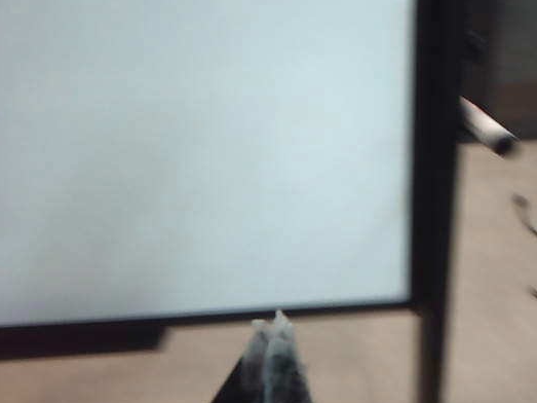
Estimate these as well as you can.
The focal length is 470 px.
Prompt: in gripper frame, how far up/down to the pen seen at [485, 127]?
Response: You'd move 5.9 cm down.

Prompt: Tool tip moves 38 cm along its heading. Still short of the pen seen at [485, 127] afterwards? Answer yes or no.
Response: No

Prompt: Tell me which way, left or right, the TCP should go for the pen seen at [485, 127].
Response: Right, no doubt.

